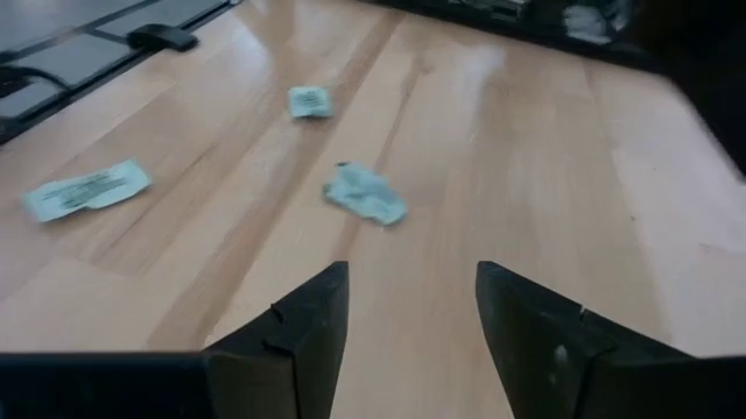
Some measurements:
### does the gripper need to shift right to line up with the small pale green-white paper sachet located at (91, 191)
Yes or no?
No

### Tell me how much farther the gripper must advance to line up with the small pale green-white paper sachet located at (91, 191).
0.111 m

